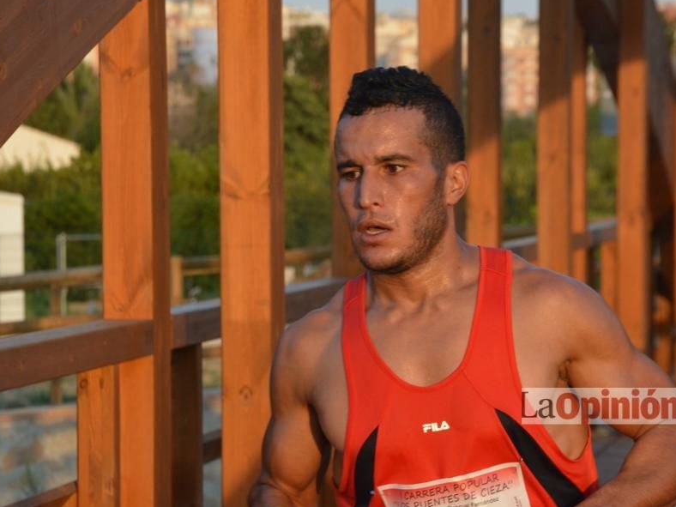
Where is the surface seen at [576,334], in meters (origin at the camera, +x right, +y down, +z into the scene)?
(0.36, 0.12, 4.76)

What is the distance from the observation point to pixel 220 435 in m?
9.09

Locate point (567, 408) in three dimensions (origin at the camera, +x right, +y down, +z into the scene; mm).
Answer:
(344, 233, 4681)

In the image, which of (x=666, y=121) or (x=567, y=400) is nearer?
(x=567, y=400)

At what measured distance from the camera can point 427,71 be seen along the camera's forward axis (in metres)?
9.56

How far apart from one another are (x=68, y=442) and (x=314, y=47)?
54243 mm

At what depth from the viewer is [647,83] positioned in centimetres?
1510

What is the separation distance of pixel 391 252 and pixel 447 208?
0.51 ft

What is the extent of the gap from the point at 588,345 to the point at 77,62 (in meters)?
0.99

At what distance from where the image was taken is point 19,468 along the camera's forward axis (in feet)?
50.5

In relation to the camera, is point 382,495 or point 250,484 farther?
point 250,484

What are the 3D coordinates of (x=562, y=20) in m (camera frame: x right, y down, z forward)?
(0.85, -0.89, 11.89)

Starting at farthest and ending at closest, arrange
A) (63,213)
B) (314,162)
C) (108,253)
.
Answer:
1. (314,162)
2. (63,213)
3. (108,253)

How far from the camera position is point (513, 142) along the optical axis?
6847 cm

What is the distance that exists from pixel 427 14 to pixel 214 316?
6.33 ft

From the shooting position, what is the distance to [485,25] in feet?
36.5

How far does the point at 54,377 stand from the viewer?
20.4 ft

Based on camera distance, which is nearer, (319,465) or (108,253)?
(319,465)

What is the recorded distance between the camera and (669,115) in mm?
16847

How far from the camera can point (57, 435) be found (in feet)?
56.4

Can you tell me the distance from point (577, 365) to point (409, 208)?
1.17 feet

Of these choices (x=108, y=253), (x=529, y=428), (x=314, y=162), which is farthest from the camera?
(x=314, y=162)

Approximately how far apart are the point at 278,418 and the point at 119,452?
1745 mm
